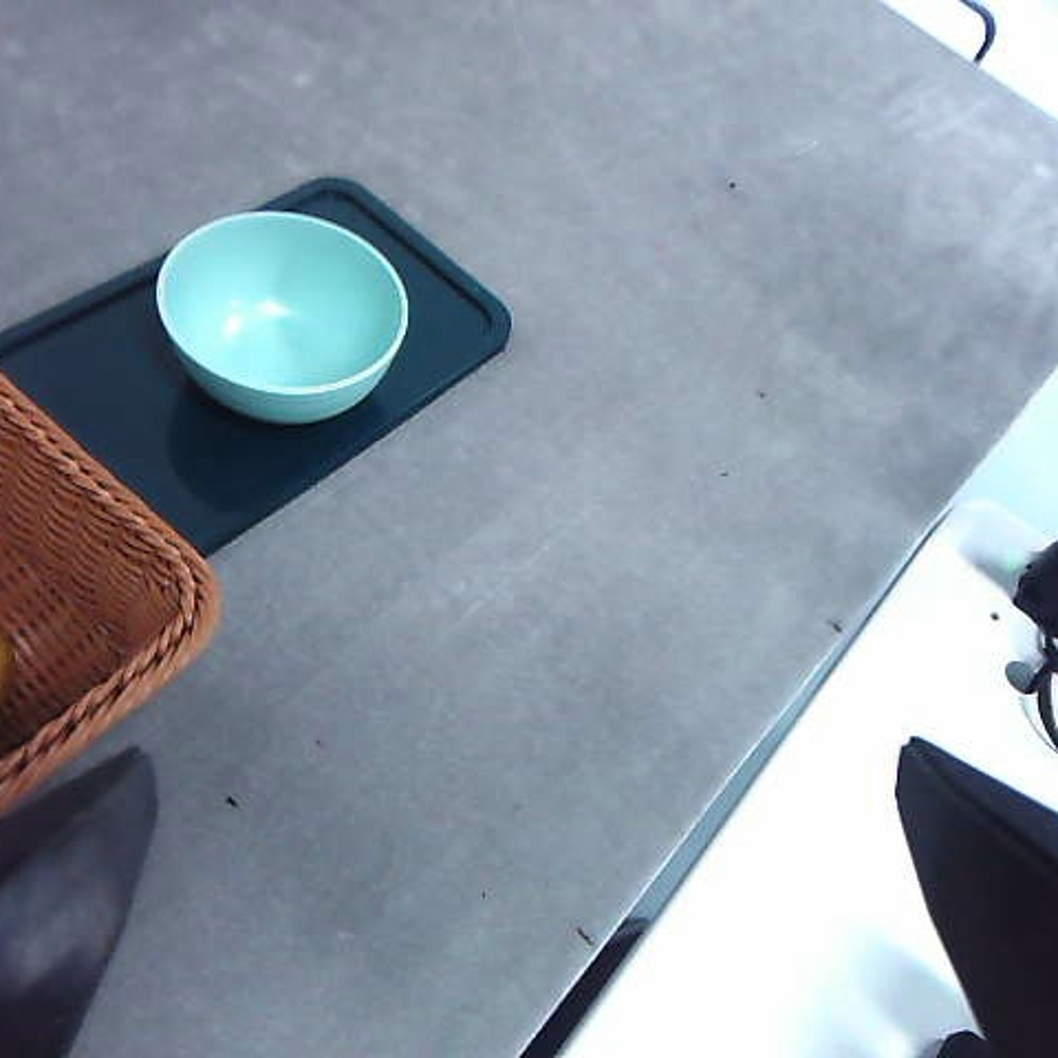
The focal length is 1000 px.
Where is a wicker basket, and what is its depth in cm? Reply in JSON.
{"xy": [104, 600], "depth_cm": 43.1}
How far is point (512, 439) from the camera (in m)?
0.560
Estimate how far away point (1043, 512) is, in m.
0.623
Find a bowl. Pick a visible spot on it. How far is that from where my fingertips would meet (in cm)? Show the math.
Where the fingertips would meet: at (538, 769), depth ~ 12.3 cm
Bowl: at (281, 307), depth ~ 55.6 cm
Ahead = object depth - fingertip depth = 55.6 - 12.3 = 43.3 cm
Right of the fingertips ~ -13.9 cm
Down from the fingertips ~ -15.3 cm
Total distance = sqrt(ahead**2 + right**2 + down**2) = sqrt(43.3**2 + (-13.9)**2 + (-15.3)**2) = 48.0 cm
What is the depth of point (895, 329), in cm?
69.1
